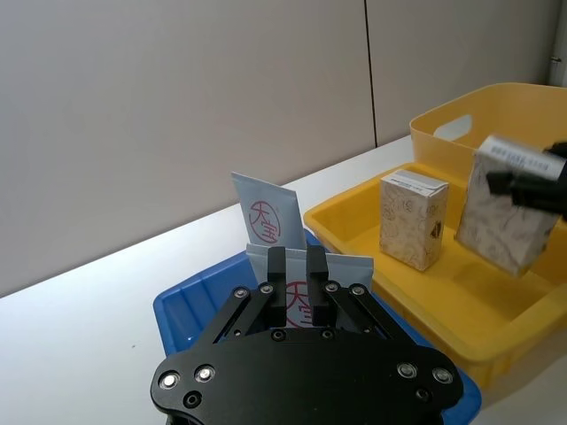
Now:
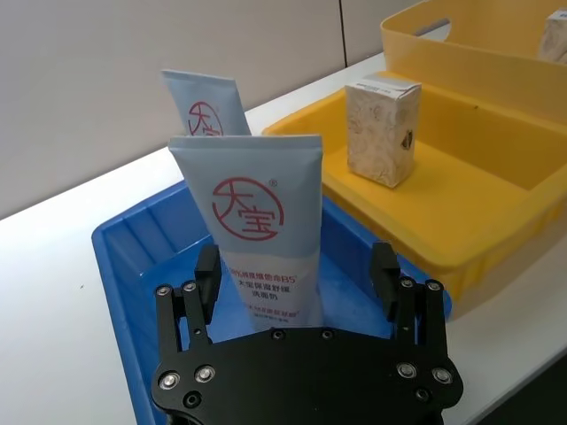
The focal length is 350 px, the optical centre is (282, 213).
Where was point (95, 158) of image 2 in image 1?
[149, 224]
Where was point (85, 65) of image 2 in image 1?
[153, 147]
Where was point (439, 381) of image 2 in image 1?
on the gripper
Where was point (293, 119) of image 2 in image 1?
[332, 204]
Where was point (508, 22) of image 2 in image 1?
[526, 121]
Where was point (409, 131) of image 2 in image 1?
[438, 222]
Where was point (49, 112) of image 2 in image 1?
[118, 186]
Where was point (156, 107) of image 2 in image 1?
[206, 182]
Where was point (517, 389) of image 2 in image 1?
out of view
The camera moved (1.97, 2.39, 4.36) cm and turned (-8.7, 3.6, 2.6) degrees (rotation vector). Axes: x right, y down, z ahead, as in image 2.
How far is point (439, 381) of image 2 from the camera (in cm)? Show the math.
Match in image 1: it moves with the camera, so can't triangulate
Estimated depth ~ 9.9 cm
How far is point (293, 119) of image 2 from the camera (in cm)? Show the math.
Match in image 1: (332, 204)
Lens distortion: small
Corrected for the turn = (332, 204) rotated by (8.7, -3.6, -2.6) degrees = (309, 149)
Disparity in y = 149 - 119 = 30 px
Pixels from centre = 149 - 213 = -64 px
Depth = (focal length * move down - pixels from centre * move ahead) / disparity = (350 * 2.39 - (-64) * 4.36) / 30 = (836.5 - (-279.04)) / 30 = 1115.54 / 30 = 37.2 cm
